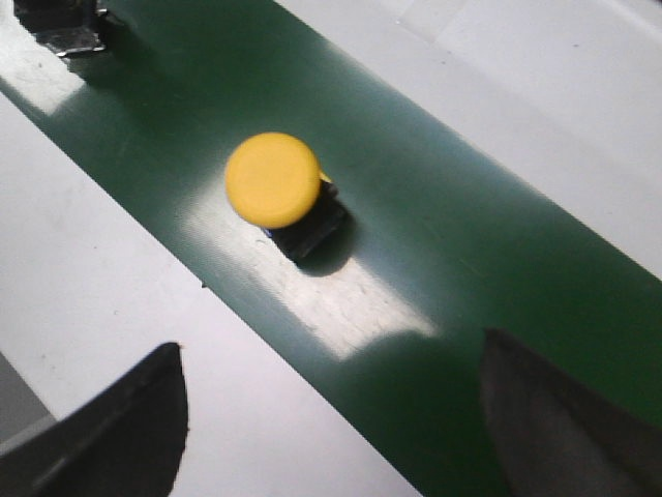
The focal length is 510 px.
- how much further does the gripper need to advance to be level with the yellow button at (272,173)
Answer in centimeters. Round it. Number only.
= 9
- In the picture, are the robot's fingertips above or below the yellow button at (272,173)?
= Below
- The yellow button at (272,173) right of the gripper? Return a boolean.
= False
